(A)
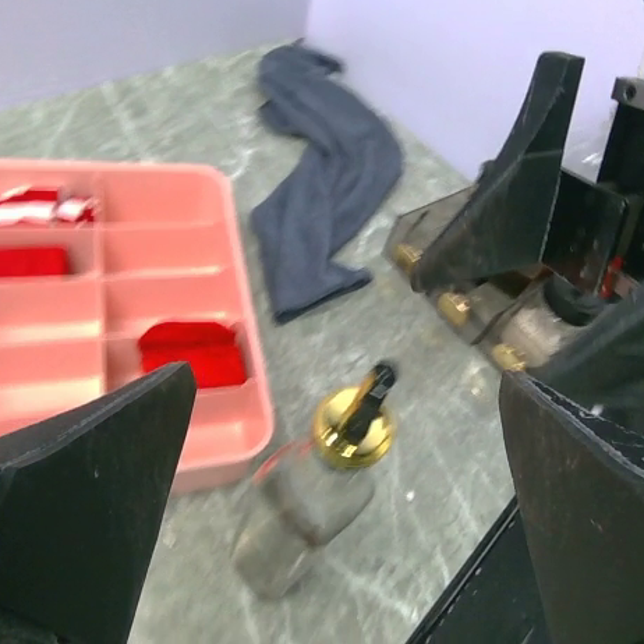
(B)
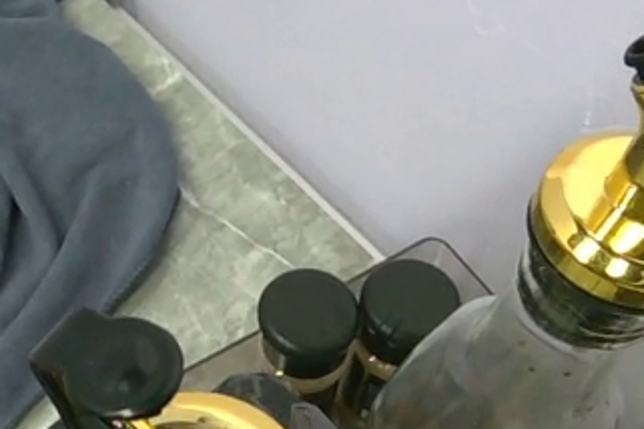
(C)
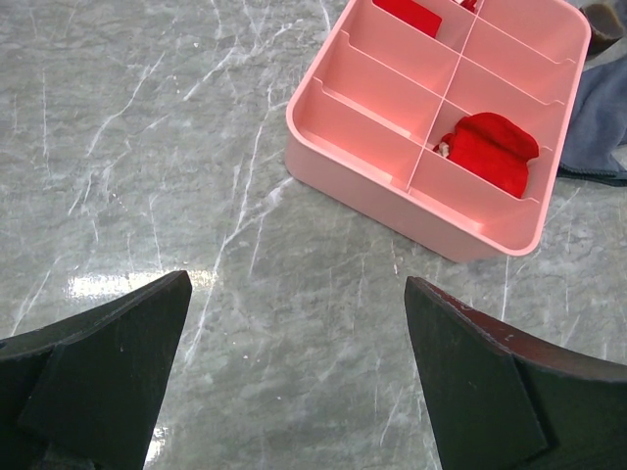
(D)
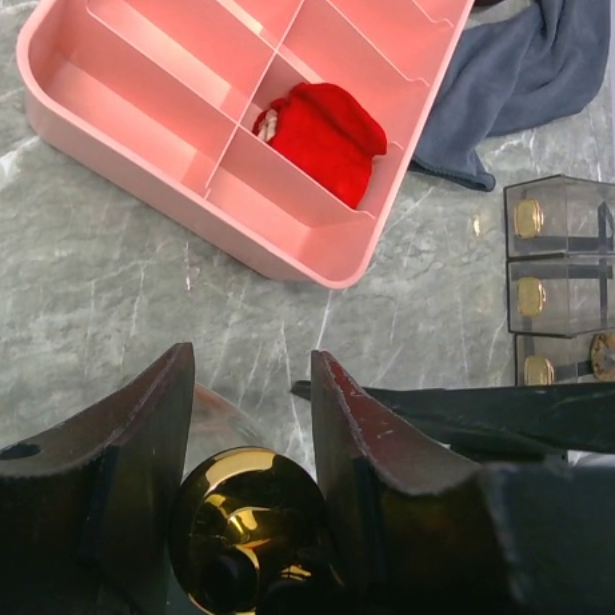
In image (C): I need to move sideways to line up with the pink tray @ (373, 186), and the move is 54 mm to the right.
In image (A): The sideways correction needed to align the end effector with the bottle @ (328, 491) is 13 mm to the left.
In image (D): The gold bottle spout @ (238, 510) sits 47 mm from the gripper's fingertips.
